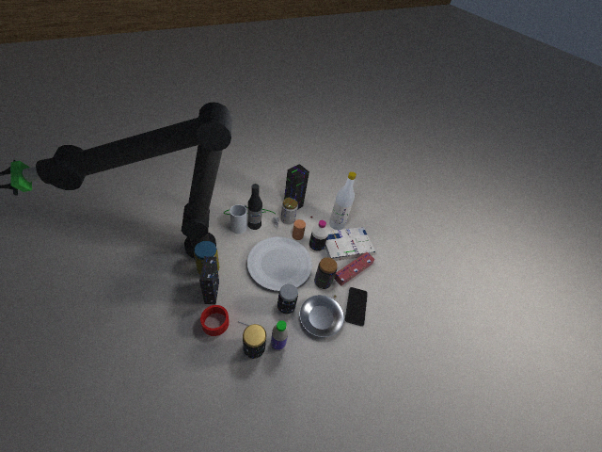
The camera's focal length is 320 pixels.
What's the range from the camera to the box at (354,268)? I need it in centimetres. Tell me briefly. That's 129 cm.
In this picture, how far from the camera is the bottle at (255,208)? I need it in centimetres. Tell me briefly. Maybe 131 cm.
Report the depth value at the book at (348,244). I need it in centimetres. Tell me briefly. About 139 cm from the camera.
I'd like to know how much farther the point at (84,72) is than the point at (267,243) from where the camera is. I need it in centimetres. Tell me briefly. The point at (84,72) is 75 cm farther back.
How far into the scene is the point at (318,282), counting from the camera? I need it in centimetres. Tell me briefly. Roughly 124 cm from the viewpoint.
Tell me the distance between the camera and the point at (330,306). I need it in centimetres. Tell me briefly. Estimated at 120 cm.
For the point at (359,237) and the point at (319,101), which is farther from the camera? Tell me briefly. My answer is the point at (319,101).
